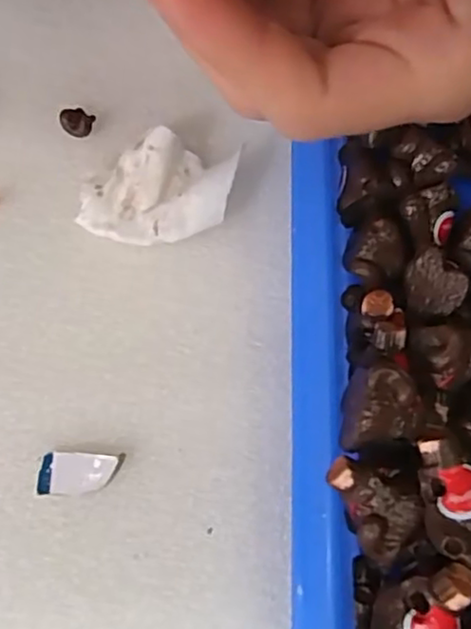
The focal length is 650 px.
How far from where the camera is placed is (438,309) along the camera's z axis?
6.70 inches

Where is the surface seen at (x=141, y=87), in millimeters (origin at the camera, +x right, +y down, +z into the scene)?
(-33, -79, 225)

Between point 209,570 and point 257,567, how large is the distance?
0.49 inches

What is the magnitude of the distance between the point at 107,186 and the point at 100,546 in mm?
104

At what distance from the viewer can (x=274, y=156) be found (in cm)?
21.1

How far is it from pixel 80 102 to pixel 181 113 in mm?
36

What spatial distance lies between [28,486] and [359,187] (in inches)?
4.81

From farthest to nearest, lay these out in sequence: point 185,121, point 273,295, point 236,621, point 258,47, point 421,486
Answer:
point 185,121 → point 273,295 → point 236,621 → point 421,486 → point 258,47

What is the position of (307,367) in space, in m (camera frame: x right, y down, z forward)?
(0.018, 0.013, 0.164)

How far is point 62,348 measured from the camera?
19.8cm

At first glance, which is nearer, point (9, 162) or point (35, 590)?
point (35, 590)

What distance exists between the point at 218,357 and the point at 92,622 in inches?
2.94

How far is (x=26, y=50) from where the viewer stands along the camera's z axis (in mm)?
235

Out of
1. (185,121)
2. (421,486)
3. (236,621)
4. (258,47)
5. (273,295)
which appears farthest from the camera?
(185,121)

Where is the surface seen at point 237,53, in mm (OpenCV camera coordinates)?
(0, -48, 118)

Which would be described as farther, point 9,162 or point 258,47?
point 9,162

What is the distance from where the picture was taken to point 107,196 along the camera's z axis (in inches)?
8.05

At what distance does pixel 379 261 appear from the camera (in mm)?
180

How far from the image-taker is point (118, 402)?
19.1 cm

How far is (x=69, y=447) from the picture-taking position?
18.7 centimetres

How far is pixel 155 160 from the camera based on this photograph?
201mm

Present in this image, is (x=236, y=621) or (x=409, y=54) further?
(x=236, y=621)

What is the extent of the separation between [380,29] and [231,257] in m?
0.087
